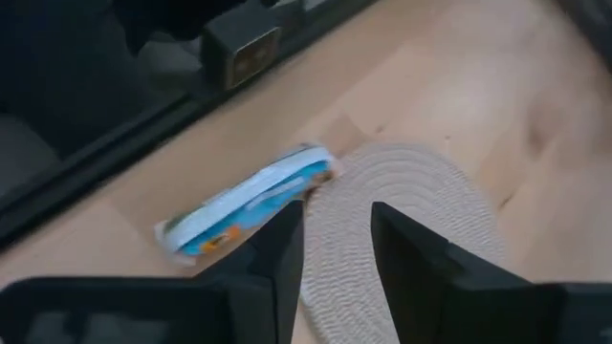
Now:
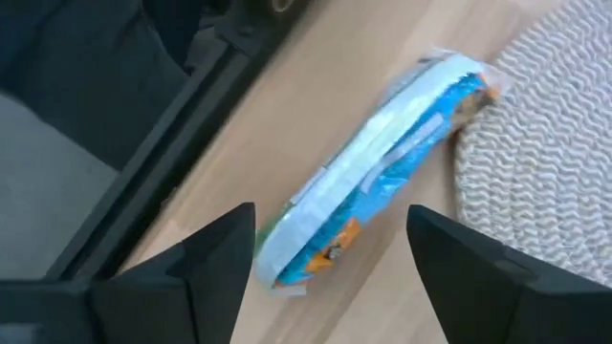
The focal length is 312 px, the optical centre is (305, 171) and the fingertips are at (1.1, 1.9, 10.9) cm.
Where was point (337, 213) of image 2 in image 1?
[228, 218]
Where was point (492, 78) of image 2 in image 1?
[335, 166]
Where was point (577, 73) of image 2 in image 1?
[379, 176]
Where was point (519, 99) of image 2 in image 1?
[346, 182]
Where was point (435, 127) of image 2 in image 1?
[298, 183]
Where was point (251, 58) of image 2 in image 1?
[201, 106]
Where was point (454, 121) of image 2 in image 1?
[310, 184]
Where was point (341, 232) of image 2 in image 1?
[227, 231]
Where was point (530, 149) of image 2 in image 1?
[345, 211]
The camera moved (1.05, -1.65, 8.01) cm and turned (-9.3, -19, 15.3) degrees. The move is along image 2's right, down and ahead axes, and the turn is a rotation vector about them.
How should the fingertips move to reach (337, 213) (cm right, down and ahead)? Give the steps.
Match in image 1: (228, 218)
Lens distortion: small
Corrected for the turn = (228, 218) rotated by (9.3, 19, -15.3) degrees = (340, 171)
Disparity in y = 171 - 213 = -42 px
Pixels from centre = 171 - 171 = 0 px
Depth = (focal length · move down - pixels from centre · move ahead) / disparity = (312 · (-1.65) - 0 · 8.01) / (-42) = (-514.8 - 0) / (-42) = -514.8 / (-42) = 12.3 cm
Right of the camera = (x - centre x) · depth / focal length = (337 - 305) · 12.3 / 312 = 1.3 cm
Down from the camera = (y - centre y) · depth / focal length = (213 - 171) · 12.3 / 312 = 1.7 cm
Offset = (right, down, depth) - fingertips = (1.3, 1.7, 12.3) - (1.1, 1.9, 10.9) = (0.2, -0.2, 1.4) cm
Between the fingers? maybe
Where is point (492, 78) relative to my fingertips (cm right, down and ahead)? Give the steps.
Match in image 1: (335, 166)
Lens distortion: small
Corrected for the turn = (335, 166) rotated by (9.3, 19, -15.3) degrees = (438, 88)
Disparity in x = 438 - 492 = -54 px
Pixels from centre = 438 - 305 = 133 px
Depth = (focal length · move right - pixels from centre · move ahead) / disparity = (312 · 1.05 - 133 · 8.01) / (-54) = (327.6 - 1065.33) / (-54) = -737.73 / (-54) = 13.7 cm
Right of the camera = (x - centre x) · depth / focal length = (492 - 305) · 13.7 / 312 = 8.2 cm
Down from the camera = (y - centre y) · depth / focal length = (78 - 171) · 13.7 / 312 = -4.1 cm
Offset = (right, down, depth) - fingertips = (8.2, -4.1, 13.7) - (1.1, 1.9, 10.9) = (7.1, -6.0, 2.8) cm
Between the fingers? no
